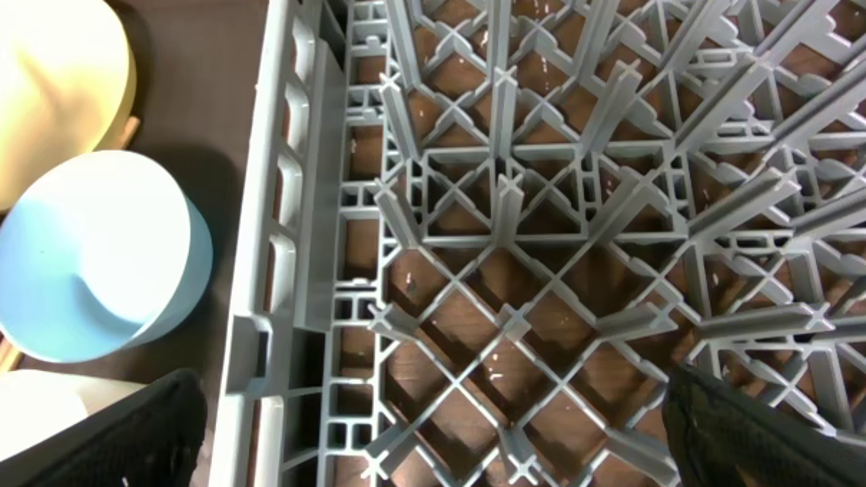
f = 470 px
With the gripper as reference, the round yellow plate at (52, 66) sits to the left.
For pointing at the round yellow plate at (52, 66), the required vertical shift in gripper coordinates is up.
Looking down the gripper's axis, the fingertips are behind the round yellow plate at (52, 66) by 11.8 inches.
